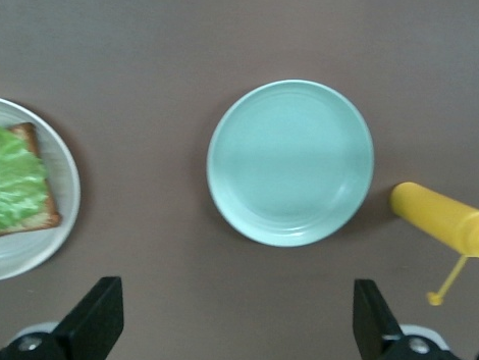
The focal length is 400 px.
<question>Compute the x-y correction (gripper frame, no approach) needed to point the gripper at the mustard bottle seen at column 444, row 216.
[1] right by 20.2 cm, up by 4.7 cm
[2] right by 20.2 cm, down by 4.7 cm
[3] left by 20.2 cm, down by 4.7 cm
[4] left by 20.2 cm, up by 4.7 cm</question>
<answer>2</answer>
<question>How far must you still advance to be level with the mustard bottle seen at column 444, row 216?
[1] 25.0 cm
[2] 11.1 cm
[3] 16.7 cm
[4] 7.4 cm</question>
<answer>1</answer>
